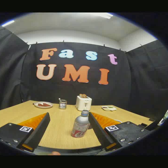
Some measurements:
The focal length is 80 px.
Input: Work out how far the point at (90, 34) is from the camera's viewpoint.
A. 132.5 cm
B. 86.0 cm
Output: A.
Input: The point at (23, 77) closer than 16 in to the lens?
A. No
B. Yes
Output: A.
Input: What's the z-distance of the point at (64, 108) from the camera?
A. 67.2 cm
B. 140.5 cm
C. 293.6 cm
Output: A.
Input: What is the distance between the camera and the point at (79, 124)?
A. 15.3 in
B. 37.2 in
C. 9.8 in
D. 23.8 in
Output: C.
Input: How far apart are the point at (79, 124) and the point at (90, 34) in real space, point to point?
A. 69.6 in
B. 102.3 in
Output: A.
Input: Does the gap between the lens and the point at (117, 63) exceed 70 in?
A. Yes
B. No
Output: B.
